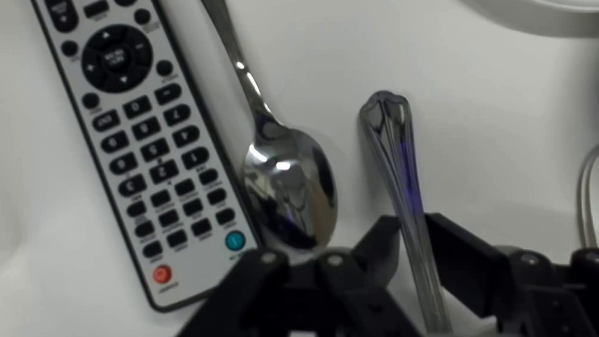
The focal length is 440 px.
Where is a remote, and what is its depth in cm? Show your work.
Pixel: (166, 172)
Opposite edges: (88, 145), (202, 100)
Size in the image = sqrt((202 - 88)**2 + (145 - 100)**2) = 123 px
Actual size ~ 4.8 cm
Depth = focal length * actual size / size in the image = 440 * 4.8 / 123 = 17.2 cm
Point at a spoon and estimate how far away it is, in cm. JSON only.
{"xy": [288, 180], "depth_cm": 16.8}
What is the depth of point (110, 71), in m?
0.179
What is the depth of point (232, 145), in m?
0.194
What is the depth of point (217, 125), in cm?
19.6
